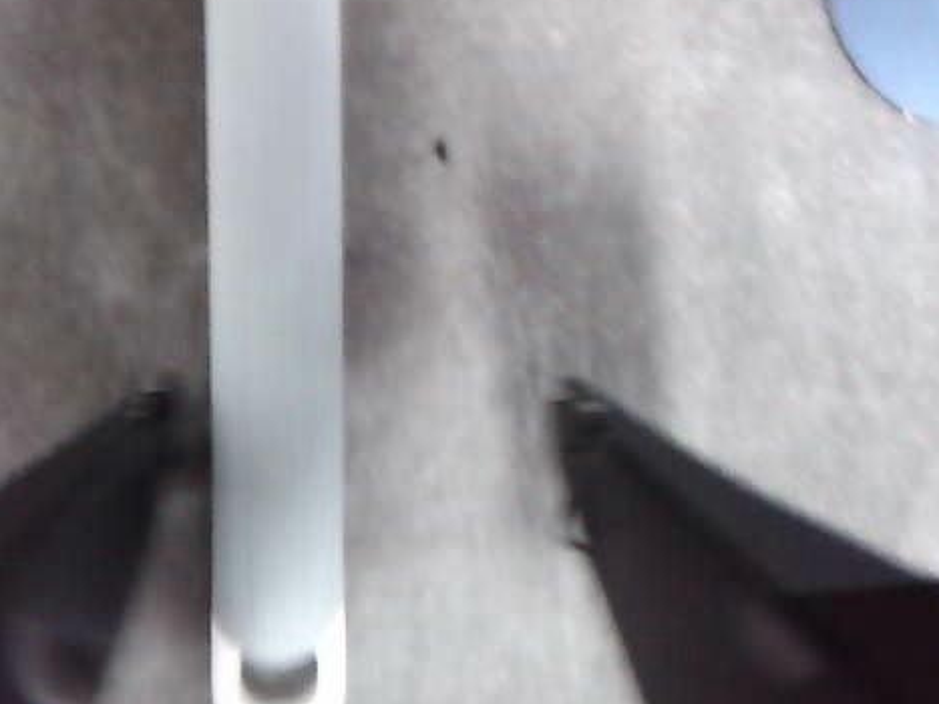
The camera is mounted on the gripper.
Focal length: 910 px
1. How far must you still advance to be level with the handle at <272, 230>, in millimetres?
10 mm
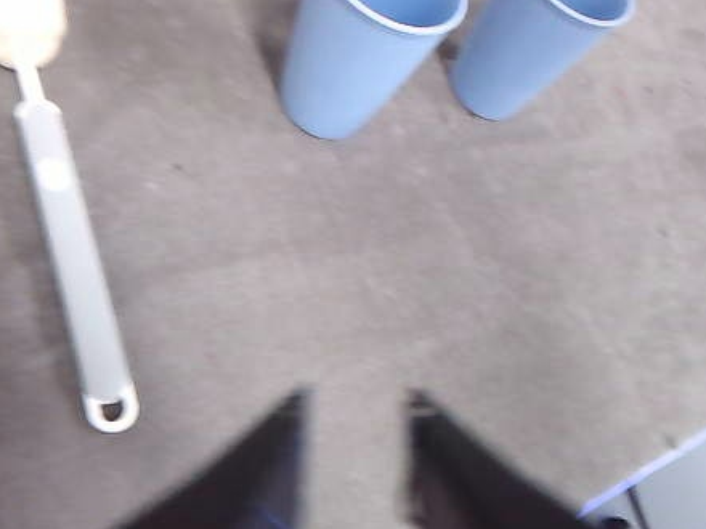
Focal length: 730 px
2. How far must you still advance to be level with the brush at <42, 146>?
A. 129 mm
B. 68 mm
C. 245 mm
C
